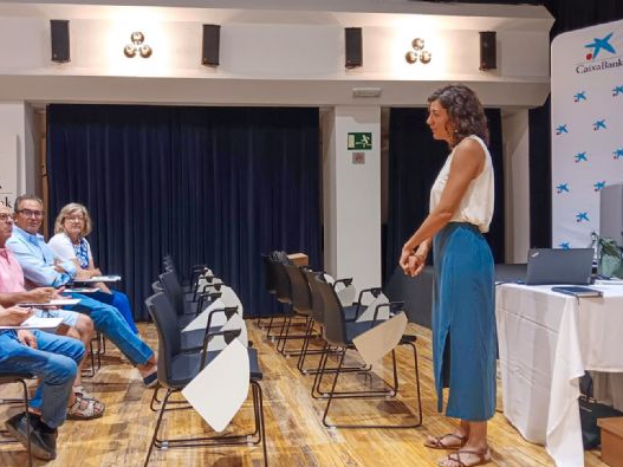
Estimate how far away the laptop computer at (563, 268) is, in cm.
274.6
